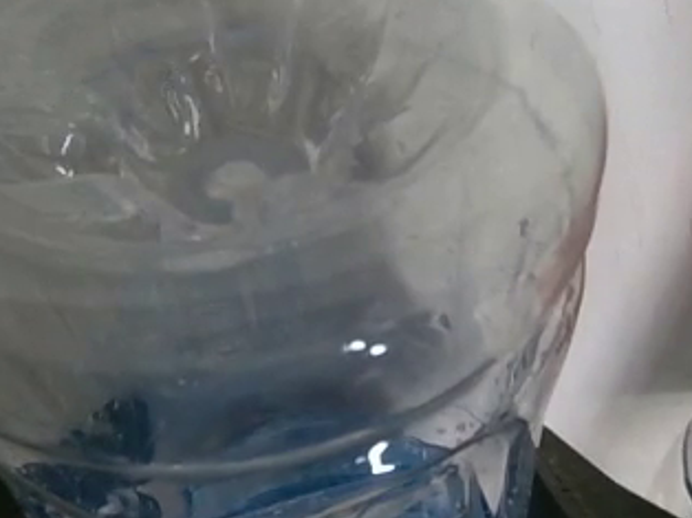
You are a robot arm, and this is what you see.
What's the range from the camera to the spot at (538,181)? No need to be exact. 13 centimetres.
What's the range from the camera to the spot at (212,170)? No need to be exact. 12 centimetres.
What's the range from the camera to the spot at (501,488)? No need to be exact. 13 centimetres.
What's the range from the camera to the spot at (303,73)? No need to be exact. 11 centimetres.
